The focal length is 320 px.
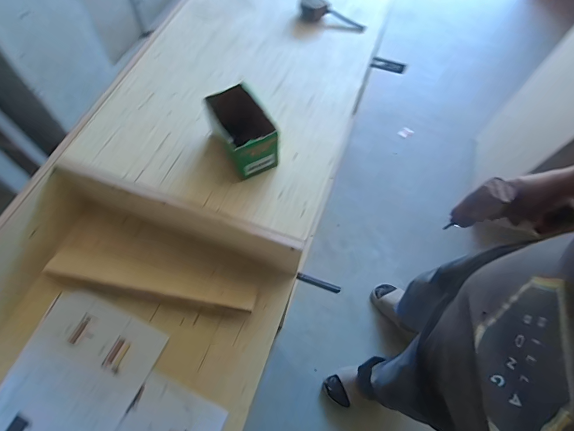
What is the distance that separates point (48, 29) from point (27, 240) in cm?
102.0

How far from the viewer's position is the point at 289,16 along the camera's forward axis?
0.765 m

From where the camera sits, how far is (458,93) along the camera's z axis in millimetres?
1944

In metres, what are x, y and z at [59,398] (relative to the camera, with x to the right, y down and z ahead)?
(-0.390, 0.313, 0.523)

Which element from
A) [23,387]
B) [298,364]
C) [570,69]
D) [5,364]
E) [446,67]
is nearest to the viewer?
[23,387]

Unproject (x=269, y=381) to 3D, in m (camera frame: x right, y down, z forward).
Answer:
(-0.066, 0.611, 1.174)

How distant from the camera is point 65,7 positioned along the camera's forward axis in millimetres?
1219

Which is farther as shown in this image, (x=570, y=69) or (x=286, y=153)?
(x=570, y=69)

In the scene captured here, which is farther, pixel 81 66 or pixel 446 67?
pixel 446 67

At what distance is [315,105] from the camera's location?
677 millimetres

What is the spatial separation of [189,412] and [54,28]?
1447 millimetres

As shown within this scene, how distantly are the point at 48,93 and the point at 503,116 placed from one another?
7.363ft

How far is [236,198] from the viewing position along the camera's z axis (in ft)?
1.836

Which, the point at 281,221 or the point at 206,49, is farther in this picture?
the point at 206,49

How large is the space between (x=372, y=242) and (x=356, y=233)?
0.284 feet

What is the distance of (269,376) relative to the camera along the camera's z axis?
118.0 cm

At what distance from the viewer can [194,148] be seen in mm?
598

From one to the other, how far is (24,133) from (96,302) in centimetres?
101.9

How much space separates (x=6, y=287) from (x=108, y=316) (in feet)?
0.634

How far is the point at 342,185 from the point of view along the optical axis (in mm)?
1653

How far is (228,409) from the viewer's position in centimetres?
52.3

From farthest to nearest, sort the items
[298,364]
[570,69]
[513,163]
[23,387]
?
[513,163] > [570,69] > [298,364] > [23,387]

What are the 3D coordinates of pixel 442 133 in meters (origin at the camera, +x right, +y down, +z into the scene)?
(0.868, -0.459, 1.875)
